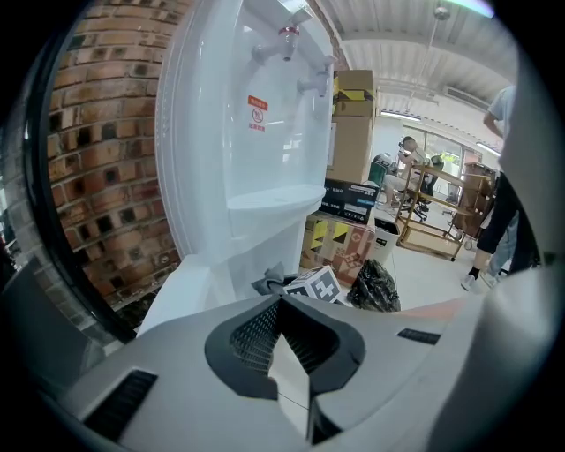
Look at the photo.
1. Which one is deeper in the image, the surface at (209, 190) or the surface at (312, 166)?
The surface at (312, 166).
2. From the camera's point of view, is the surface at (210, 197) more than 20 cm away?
No.
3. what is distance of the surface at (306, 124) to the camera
25.3 cm.
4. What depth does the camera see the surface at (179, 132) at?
8.5 cm.
